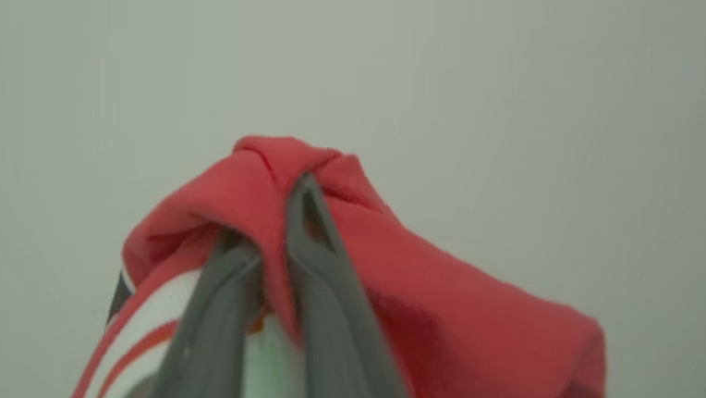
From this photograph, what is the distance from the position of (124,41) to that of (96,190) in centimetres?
15.2

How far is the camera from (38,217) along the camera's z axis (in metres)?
0.39

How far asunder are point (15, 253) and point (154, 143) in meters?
0.17

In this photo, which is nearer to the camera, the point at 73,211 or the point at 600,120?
the point at 73,211

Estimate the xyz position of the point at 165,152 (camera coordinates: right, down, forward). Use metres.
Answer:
(-0.188, -0.047, 0.428)

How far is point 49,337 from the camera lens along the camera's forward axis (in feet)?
1.32

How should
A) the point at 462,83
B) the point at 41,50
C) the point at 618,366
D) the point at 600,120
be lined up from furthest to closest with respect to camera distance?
the point at 618,366 → the point at 600,120 → the point at 462,83 → the point at 41,50

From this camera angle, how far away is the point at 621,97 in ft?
1.94

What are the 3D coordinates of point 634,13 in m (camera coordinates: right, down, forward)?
(0.330, -0.221, 0.572)

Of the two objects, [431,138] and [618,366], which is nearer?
[431,138]

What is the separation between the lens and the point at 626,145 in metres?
0.61

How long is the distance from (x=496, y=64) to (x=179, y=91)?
13.92 inches

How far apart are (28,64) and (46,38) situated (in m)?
0.03

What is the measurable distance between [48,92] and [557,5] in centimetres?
56.0

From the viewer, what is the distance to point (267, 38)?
0.45 meters

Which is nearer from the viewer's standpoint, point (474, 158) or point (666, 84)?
point (474, 158)

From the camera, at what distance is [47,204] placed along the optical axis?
39.2 cm

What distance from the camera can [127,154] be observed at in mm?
415

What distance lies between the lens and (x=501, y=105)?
1.785 feet

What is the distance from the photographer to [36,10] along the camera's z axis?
373 millimetres

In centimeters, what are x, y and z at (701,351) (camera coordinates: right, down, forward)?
(48.2, 21.1, 70.8)

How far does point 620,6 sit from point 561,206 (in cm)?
24.4

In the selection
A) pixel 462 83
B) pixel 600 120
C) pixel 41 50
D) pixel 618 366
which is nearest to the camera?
pixel 41 50
